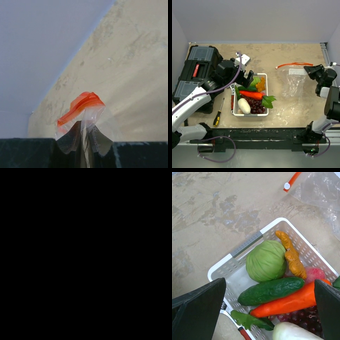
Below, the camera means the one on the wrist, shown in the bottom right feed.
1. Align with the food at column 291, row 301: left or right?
right
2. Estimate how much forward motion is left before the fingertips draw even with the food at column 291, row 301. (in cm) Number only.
4.6
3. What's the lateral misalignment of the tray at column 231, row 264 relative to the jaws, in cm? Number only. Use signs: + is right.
-9.5
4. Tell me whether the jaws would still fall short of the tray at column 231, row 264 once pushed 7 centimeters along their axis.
yep
